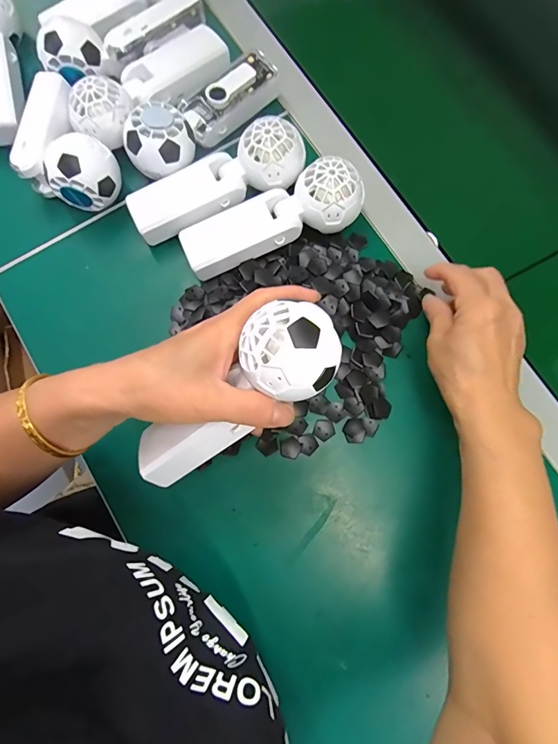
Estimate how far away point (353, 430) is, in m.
0.344
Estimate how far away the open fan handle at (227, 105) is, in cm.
39.3
